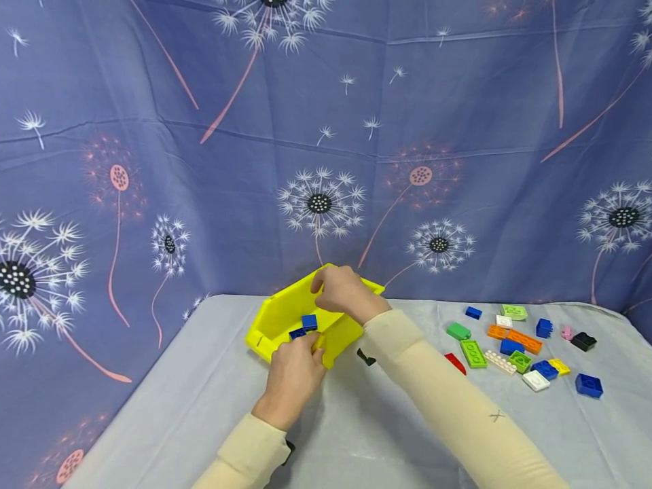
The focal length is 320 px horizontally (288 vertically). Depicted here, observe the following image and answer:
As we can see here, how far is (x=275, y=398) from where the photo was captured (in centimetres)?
42.6

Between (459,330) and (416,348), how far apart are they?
34.5cm

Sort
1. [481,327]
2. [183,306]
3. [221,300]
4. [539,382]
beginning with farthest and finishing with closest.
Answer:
1. [221,300]
2. [183,306]
3. [481,327]
4. [539,382]

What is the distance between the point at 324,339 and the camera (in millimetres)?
551

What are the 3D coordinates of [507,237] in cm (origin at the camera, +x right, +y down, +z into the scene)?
(38.9, -1.6, 64.5)

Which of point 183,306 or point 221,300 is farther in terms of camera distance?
point 221,300

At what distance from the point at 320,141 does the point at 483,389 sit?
1.919 feet

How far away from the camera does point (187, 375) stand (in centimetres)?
61.5

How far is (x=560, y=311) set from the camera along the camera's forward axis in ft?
2.36

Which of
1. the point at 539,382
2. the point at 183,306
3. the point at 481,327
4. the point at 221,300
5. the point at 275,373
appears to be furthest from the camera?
the point at 221,300

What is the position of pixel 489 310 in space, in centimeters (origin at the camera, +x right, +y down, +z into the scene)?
(39.7, 17.8, 73.6)

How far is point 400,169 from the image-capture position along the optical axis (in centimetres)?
58.7

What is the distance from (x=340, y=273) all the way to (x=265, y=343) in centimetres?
25.1

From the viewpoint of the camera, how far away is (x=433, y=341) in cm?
65.2

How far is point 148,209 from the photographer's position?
587 mm

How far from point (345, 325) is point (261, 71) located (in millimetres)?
508

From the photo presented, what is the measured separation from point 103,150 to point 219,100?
0.20 meters

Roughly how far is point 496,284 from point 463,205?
0.845 feet

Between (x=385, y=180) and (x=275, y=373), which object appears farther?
(x=385, y=180)

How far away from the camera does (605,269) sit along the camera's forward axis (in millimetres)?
678

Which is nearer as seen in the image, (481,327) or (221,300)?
(481,327)

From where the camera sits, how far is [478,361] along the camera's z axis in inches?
23.36

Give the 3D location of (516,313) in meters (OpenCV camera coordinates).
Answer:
(0.440, 0.176, 0.693)
